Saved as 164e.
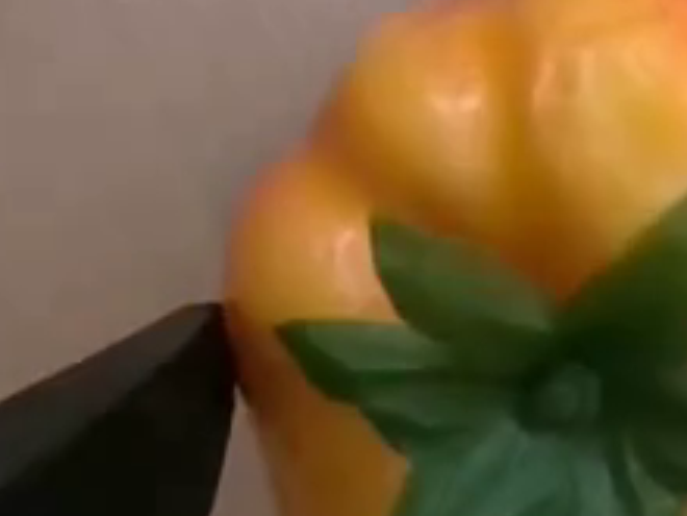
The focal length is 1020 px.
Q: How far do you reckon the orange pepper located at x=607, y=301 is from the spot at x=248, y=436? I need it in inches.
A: 3.4
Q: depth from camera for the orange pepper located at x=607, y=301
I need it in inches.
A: 3.5
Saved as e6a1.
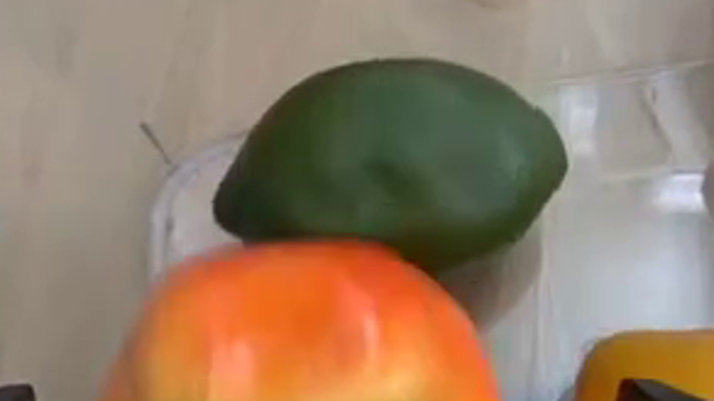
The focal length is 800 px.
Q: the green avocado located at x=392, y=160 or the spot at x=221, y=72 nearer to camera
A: green avocado located at x=392, y=160
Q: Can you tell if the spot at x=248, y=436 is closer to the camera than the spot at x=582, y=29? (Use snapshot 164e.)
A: No
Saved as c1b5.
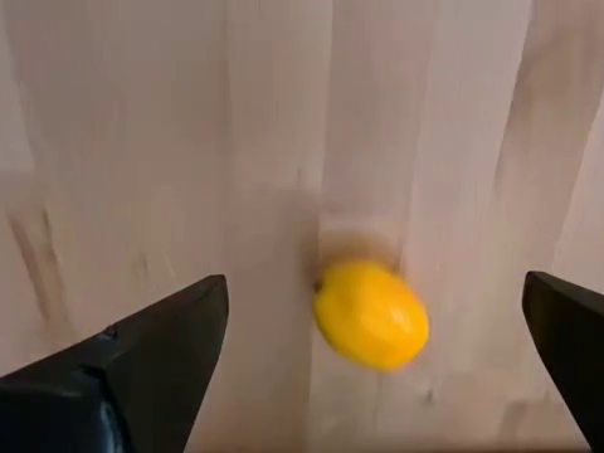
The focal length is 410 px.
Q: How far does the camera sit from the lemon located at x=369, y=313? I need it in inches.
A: 7.9
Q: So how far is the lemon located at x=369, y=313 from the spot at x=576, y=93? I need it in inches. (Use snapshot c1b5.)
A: 6.2
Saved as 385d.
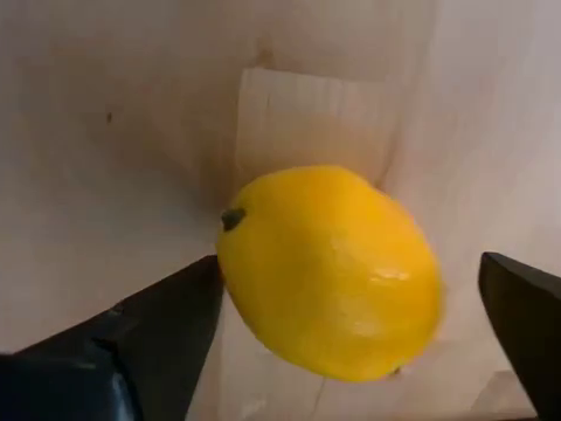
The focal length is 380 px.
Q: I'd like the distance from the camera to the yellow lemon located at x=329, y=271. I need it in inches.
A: 3.2
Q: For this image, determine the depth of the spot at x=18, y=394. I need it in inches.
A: 1.8
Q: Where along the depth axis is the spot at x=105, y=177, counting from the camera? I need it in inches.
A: 4.4
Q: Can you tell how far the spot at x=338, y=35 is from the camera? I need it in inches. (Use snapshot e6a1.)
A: 9.7
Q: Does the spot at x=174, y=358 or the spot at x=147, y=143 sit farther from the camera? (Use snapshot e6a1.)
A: spot at x=147, y=143
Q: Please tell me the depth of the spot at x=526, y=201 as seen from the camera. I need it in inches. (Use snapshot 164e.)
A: 3.6
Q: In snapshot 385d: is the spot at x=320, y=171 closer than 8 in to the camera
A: Yes
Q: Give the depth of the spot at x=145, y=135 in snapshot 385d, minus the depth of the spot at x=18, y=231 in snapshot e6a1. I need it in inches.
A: -4.9
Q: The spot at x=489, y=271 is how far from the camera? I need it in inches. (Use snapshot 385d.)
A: 3.9
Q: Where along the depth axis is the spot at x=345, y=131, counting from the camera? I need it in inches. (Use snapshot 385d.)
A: 4.4
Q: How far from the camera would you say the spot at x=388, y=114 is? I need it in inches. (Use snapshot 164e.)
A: 3.8
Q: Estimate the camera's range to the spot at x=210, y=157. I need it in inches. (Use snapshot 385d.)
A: 4.4
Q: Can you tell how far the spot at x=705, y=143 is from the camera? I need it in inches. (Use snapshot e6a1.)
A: 8.6
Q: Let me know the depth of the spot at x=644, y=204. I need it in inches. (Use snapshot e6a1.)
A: 8.4
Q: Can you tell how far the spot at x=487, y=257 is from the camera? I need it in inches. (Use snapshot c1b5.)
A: 9.3
